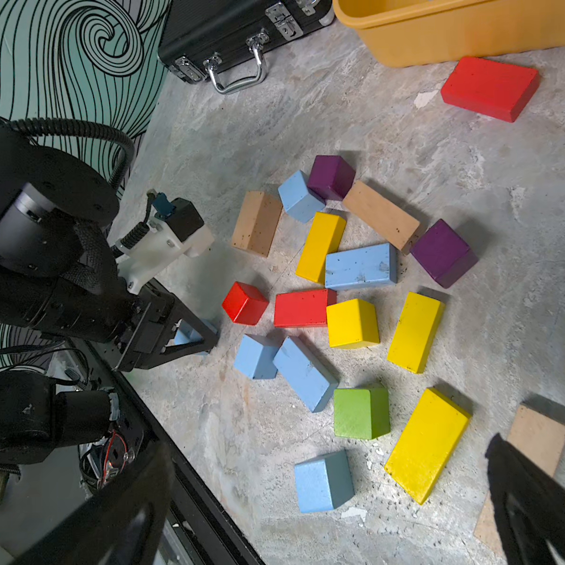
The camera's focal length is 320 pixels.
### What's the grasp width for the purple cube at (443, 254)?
3.6 cm

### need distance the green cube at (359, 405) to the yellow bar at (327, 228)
14.3 cm

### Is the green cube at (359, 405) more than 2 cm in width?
yes

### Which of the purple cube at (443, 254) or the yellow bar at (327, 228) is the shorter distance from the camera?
the purple cube

